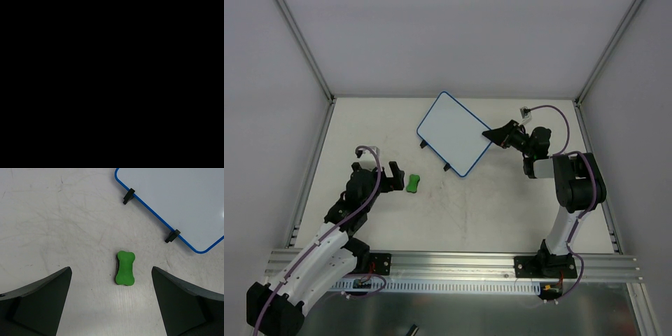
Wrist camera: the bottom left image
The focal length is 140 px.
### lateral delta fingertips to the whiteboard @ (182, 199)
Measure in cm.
About 15.5 cm right.

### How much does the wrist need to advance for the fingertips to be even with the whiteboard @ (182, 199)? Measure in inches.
Close to 8.0 in.

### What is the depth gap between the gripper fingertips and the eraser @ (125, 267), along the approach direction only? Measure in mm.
Around 75 mm to go.

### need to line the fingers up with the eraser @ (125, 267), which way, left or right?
Confirmed: right.

